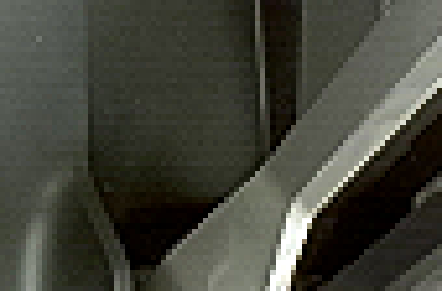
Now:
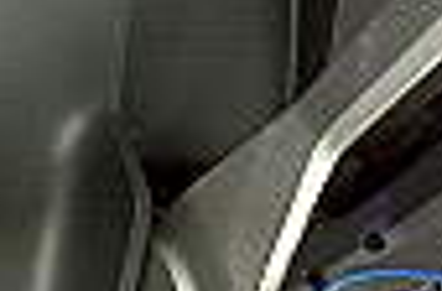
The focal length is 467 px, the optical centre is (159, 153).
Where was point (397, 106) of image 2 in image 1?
[368, 165]
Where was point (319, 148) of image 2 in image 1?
[293, 213]
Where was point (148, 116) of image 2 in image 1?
[120, 167]
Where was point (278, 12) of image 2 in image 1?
[242, 38]
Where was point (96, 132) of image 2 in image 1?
[65, 203]
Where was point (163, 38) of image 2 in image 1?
[127, 85]
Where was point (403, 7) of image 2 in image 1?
[362, 66]
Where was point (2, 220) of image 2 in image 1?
out of view
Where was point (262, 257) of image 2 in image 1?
out of view
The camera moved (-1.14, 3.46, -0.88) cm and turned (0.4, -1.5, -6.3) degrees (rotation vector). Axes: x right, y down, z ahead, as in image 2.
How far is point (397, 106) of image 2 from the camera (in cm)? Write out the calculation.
Match in image 1: (368, 165)
Lens distortion: small
With the camera's turn undone = (368, 165) rotated by (-0.4, 1.5, 6.3) degrees = (380, 192)
Disparity in y = 192 − 106 = 86 px
Pixels from centre = 192 − 153 = 39 px
Depth = (focal length × move down − pixels from centre × move ahead) ÷ disparity = (467 × 3.46 − 39 × (-0.88)) ÷ 86 = (1615.82 − (-34.32)) ÷ 86 = 1650.14 ÷ 86 = 19.2 cm
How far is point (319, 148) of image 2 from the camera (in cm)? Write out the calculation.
Match in image 1: (293, 213)
Lens distortion: small
With the camera's turn undone = (293, 213) rotated by (-0.4, 1.5, 6.3) degrees = (299, 232)
Disparity in y = 232 − 148 = 84 px
Pixels from centre = 232 − 153 = 79 px
Depth = (focal length × move down − pixels from centre × move ahead) ÷ disparity = (467 × 3.46 − 79 × (-0.88)) ÷ 84 = (1615.82 − (-69.52)) ÷ 84 = 1685.34 ÷ 84 = 20.1 cm
